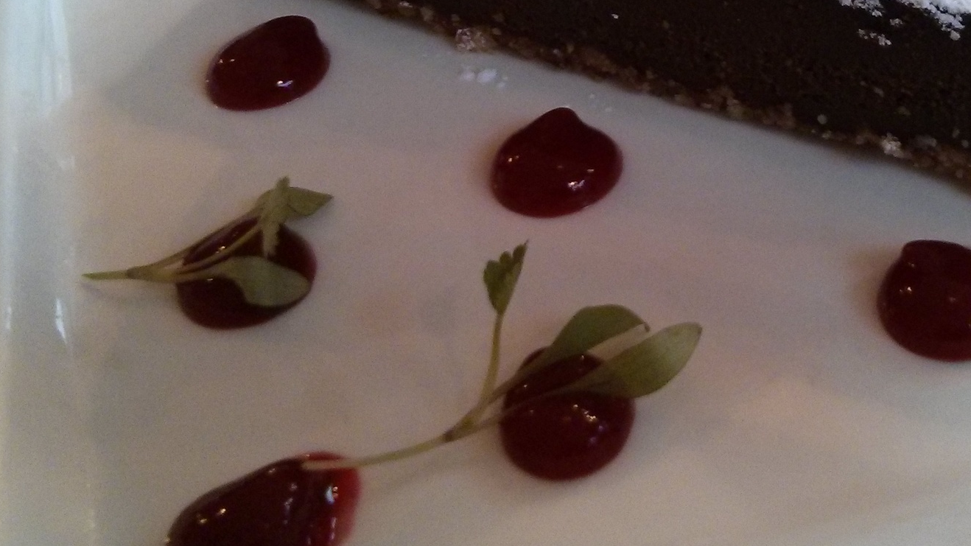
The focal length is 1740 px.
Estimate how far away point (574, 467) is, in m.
0.176
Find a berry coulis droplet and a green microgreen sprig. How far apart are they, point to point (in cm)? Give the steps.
Berry coulis droplet: at (261, 531), depth: about 17.0 cm
Green microgreen sprig: at (577, 337), depth: about 18.2 cm
Offset in the image plane: about 3.5 cm
Depth offset = 18.2 - 17.0 = 1.2 cm
Total distance = sqrt(offset in the image plane^2 + depth offset^2) = sqrt(3.5^2 + 1.2^2) = 3.7 cm
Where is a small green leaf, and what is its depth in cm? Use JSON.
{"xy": [642, 365], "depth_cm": 17.7}
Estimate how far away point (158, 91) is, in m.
0.227
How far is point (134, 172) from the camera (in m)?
0.215
